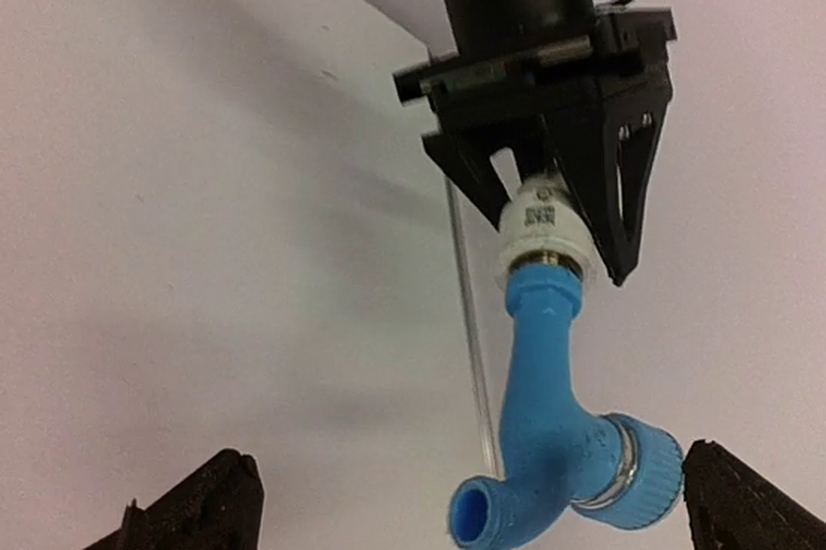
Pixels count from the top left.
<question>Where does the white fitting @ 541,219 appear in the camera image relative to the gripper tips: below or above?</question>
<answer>above</answer>
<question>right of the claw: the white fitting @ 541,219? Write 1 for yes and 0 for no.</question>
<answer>1</answer>
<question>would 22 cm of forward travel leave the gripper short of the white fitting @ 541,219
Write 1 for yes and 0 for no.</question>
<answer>0</answer>
